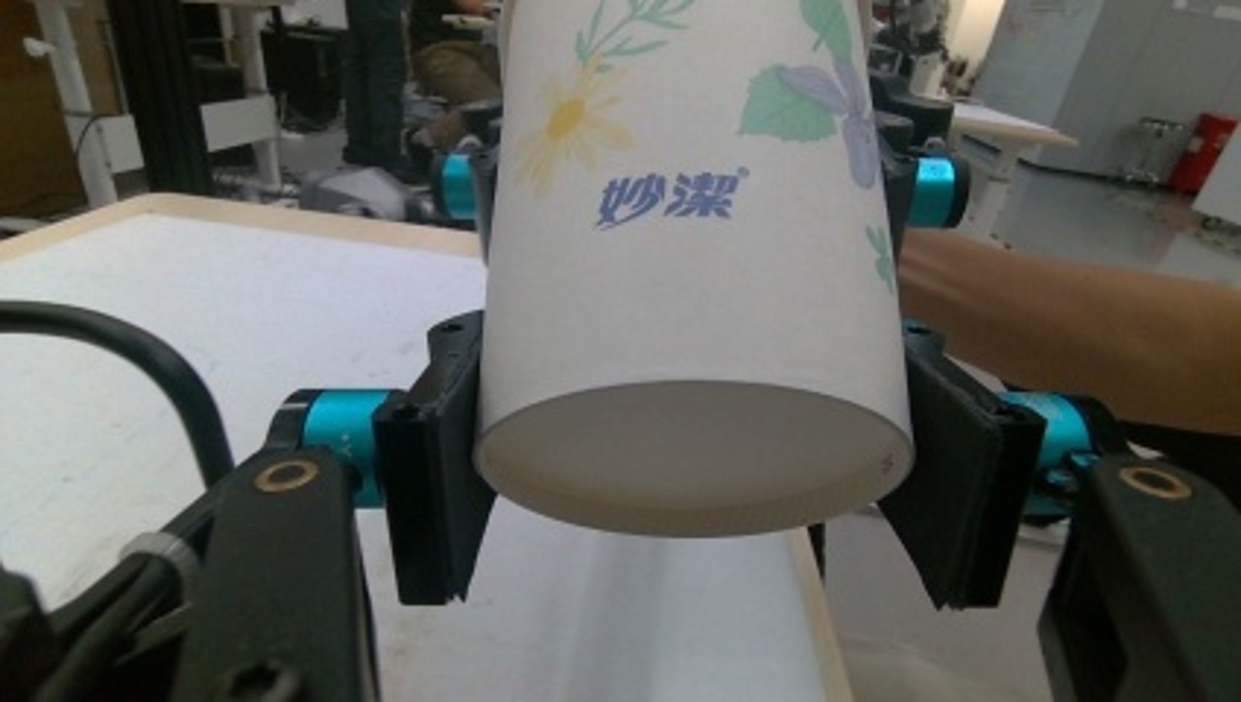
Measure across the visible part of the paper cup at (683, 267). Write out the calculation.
True span ≈ 5.4 cm
Edges: (490, 267), (891, 267)
Apparent span = 891 − 490 = 401 px
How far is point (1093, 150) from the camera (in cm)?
416.5
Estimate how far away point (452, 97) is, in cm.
263.0
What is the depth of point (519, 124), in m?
0.091
